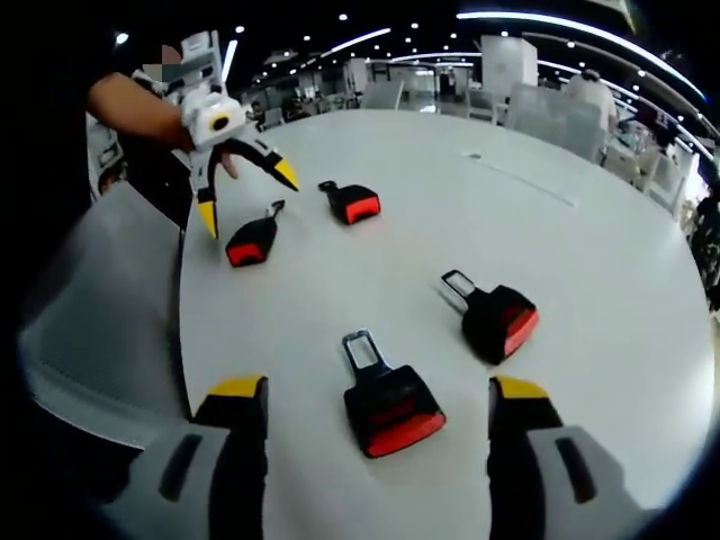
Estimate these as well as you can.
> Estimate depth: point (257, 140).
0.265m
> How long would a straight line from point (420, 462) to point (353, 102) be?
5.863m
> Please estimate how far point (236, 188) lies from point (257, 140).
0.276m
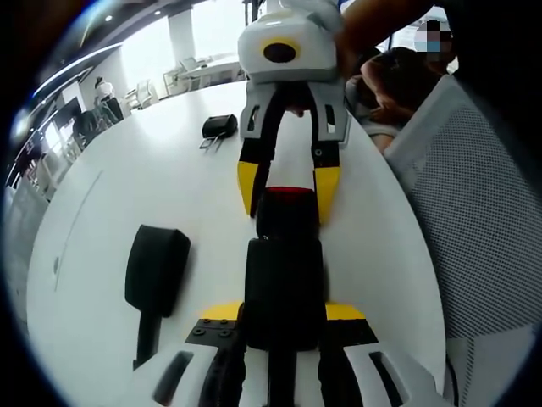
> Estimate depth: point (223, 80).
1.891m
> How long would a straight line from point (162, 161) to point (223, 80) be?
2.520m
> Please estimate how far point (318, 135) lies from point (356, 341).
0.144m
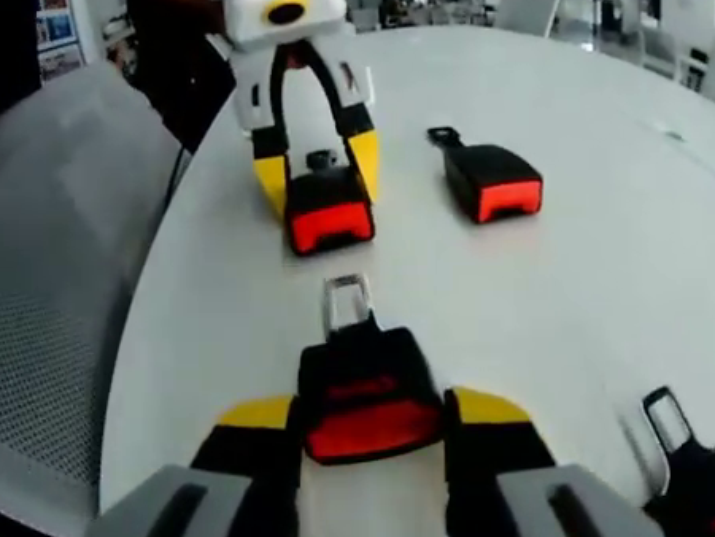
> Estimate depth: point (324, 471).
0.113m
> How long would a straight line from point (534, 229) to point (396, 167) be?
0.127m
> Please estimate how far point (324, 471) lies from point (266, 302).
0.099m
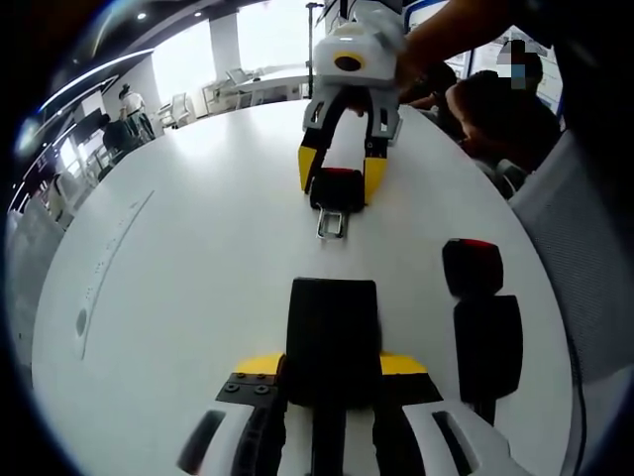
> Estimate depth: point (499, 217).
0.202m
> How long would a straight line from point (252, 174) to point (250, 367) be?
0.239m
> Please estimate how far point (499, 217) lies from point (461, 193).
0.063m
